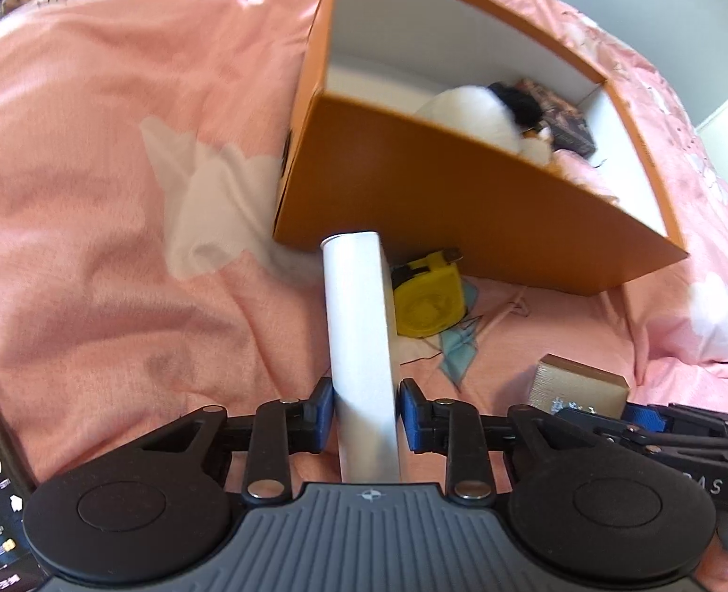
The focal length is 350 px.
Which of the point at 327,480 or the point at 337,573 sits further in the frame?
the point at 327,480

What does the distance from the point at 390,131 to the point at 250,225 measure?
109mm

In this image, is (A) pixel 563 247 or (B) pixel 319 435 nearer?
(B) pixel 319 435

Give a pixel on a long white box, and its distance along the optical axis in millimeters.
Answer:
(361, 346), 135 millimeters

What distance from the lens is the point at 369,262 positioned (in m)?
0.138

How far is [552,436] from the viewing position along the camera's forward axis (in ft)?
0.259

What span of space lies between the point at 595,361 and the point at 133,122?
1.156 ft

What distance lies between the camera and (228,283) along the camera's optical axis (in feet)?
0.560

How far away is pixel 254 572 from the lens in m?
0.038

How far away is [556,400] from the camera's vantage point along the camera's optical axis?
6.61 inches

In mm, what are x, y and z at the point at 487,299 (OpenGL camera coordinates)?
(89, -2, -243)

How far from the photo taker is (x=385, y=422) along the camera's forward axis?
131 mm

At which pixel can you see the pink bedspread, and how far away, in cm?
(110, 199), 11.6 cm

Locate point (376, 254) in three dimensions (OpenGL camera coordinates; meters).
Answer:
(0.005, 0.016, -0.139)

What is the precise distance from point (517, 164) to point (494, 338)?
0.134 metres

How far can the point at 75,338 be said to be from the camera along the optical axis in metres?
0.092

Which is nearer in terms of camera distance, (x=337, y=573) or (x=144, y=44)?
(x=337, y=573)

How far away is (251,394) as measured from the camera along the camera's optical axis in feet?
0.520

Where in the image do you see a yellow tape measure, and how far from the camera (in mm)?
(428, 300), 205 mm

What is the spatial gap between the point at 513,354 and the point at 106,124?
277 millimetres
